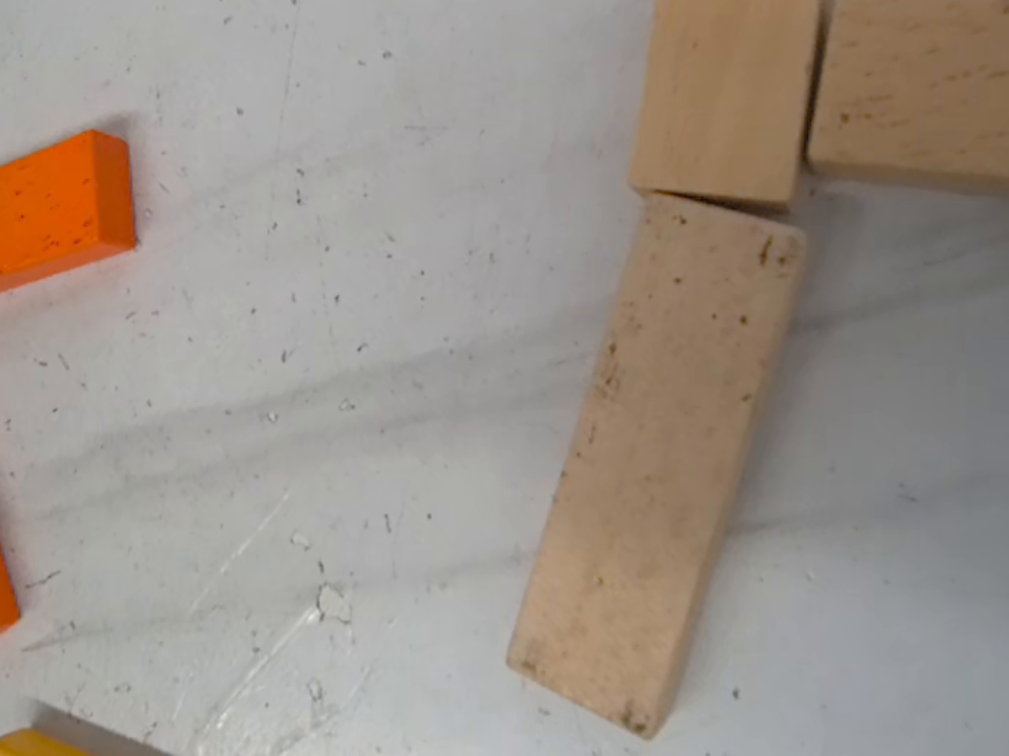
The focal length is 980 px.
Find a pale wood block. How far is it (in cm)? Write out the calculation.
Position in the image: (646, 496)
Opposite edges: (583, 703), (733, 211)
Size in pixels = √((733 - 583)² + (703 - 211)²) = 514 px
Real size ≈ 8.8 cm
Depth = focal length · real size / size in pixels = 980 · 8.8 / 514 = 16.8 cm
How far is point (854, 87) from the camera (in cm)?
17.0
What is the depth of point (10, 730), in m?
0.26
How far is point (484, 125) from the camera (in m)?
0.22
